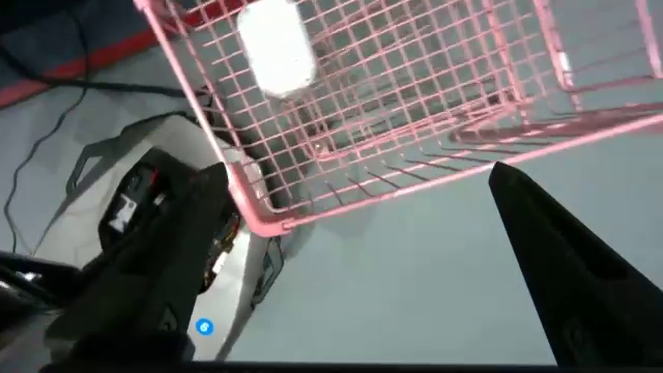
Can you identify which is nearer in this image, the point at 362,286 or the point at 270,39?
the point at 270,39

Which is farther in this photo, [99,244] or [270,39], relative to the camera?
[99,244]

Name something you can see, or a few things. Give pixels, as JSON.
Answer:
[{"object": "cart", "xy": [435, 135]}]

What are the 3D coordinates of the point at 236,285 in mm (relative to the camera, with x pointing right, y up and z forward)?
(-230, -237, 833)

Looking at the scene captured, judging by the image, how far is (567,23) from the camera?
0.927 meters

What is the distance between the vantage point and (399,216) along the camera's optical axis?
1029mm

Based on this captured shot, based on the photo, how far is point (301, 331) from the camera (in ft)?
3.777

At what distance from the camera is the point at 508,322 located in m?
1.101

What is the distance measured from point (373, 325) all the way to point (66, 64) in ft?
3.940

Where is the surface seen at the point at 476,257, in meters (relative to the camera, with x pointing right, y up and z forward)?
(0.454, -0.211, 1.046)

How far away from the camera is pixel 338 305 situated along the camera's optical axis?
1.116 m

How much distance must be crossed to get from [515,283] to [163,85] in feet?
4.076

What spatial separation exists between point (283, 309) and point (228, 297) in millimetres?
336

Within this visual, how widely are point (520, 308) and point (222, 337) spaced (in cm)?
91.6

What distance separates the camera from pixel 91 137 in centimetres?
107.0

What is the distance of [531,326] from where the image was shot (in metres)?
1.099

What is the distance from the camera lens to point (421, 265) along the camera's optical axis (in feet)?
3.485
